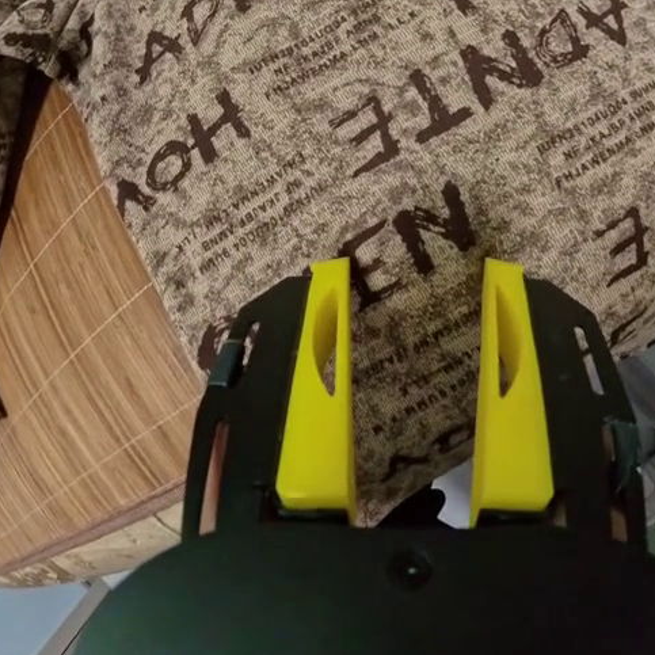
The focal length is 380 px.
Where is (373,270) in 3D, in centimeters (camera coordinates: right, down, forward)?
(3.0, -3.8, 25.5)

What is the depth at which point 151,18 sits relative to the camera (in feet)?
0.822

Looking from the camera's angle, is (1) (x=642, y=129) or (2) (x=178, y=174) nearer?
(1) (x=642, y=129)

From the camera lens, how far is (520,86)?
0.202 meters

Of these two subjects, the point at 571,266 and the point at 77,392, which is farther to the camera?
the point at 77,392

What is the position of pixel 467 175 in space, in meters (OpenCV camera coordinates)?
(0.090, -0.100, 0.228)

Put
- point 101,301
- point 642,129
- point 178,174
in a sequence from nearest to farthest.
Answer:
1. point 642,129
2. point 178,174
3. point 101,301

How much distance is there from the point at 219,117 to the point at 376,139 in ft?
0.402

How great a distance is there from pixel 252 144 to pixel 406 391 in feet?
0.688

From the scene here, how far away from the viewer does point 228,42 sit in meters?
0.241

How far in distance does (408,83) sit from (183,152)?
177 millimetres

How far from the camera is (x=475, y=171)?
226 mm

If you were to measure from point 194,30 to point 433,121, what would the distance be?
8.25 inches

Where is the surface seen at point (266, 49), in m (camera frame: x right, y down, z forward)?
(-0.055, -0.199, 0.237)

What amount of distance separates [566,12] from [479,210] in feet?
0.560

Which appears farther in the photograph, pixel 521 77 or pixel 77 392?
pixel 77 392

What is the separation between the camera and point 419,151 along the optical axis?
23.2 cm

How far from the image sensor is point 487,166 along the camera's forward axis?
0.222 meters

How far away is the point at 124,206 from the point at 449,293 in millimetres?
260

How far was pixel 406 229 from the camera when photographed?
0.245 meters

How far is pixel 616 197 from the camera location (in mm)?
203

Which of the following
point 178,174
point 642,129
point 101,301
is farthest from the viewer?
point 101,301

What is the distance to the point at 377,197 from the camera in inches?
9.62
